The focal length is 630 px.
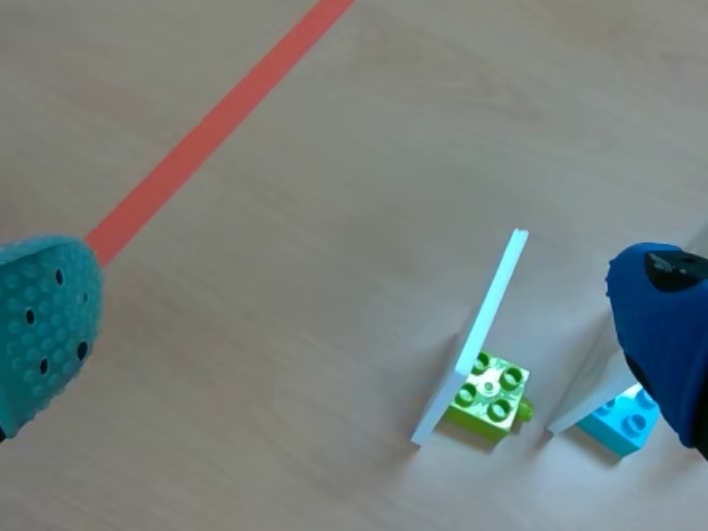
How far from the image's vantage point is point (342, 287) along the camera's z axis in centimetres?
33.6

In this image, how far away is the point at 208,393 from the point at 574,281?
0.20m

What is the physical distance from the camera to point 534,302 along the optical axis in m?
0.34

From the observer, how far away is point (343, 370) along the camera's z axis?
31.5cm

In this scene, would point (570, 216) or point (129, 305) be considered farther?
point (570, 216)

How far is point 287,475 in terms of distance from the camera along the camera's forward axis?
0.953ft

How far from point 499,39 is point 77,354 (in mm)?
396

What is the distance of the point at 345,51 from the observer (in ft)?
1.37

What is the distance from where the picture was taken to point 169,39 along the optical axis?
413mm

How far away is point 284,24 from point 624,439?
13.11 inches

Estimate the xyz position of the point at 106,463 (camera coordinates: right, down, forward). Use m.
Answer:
(-0.110, 0.088, 0.291)

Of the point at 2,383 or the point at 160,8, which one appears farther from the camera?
the point at 160,8

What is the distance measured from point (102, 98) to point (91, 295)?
1.033 ft

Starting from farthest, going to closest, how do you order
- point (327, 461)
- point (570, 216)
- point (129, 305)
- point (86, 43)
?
point (86, 43) > point (570, 216) > point (129, 305) > point (327, 461)

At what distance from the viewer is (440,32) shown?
1.411ft

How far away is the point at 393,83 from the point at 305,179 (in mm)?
95

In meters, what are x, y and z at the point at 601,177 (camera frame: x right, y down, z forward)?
(0.156, -0.055, 0.378)

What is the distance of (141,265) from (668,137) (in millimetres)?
337

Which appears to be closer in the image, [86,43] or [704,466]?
[704,466]

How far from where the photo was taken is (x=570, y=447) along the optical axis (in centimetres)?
30.0

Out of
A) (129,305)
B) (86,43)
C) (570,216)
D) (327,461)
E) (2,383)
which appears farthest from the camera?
(86,43)

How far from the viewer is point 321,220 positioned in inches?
13.96

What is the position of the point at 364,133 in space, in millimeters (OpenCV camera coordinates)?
(7, -82, 385)
